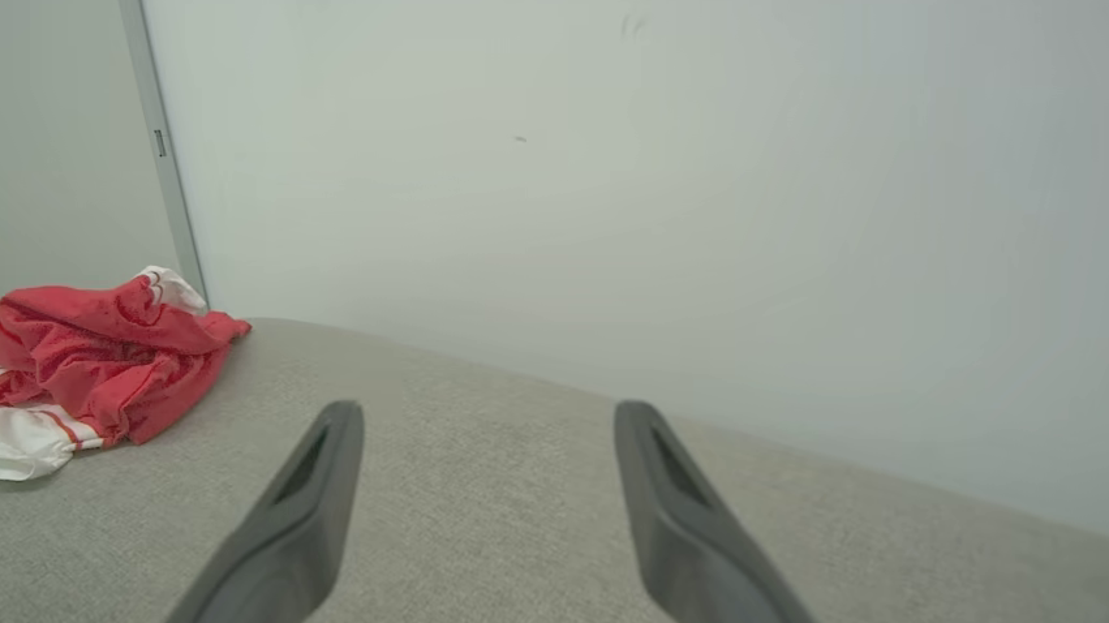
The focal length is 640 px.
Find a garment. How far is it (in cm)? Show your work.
Position in the image: (111, 355)
Endpoints: (75, 289), (102, 446)
Apparent size = sqrt((102 - 75)^2 + (446 - 289)^2) = 159 px
Actual size: about 10.2 cm
Distance = focal length * actual size / apparent size = 640 * 10.2 / 159 = 41.1 cm
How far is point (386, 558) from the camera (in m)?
0.30
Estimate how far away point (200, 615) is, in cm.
6.9
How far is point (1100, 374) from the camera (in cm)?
41.2
